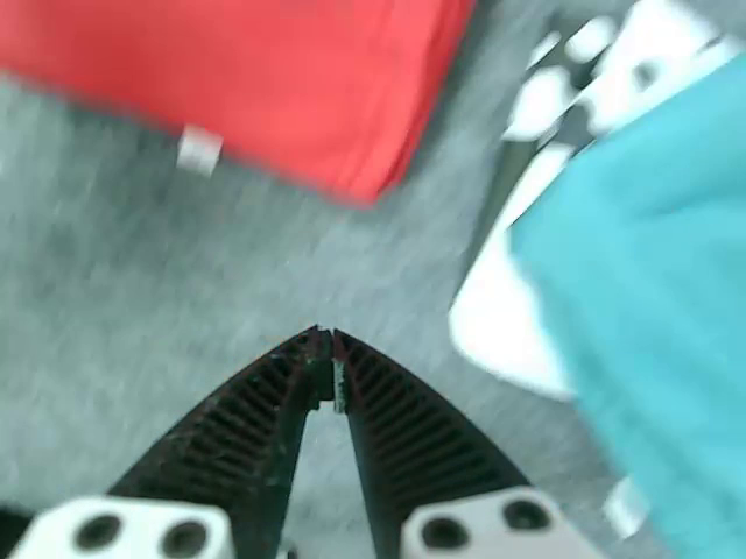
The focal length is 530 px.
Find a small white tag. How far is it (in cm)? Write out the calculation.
Location: (201, 146)
Edges: (180, 144), (219, 156)
Span in pixels = sqrt((219 - 180)**2 + (156 - 144)**2) = 41 px
True span ~ 1.6 cm
Depth = focal length * true span / span in pixels = 530 * 1.6 / 41 = 20.7 cm
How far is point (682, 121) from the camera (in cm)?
17.1
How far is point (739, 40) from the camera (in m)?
0.189
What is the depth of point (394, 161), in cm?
18.9
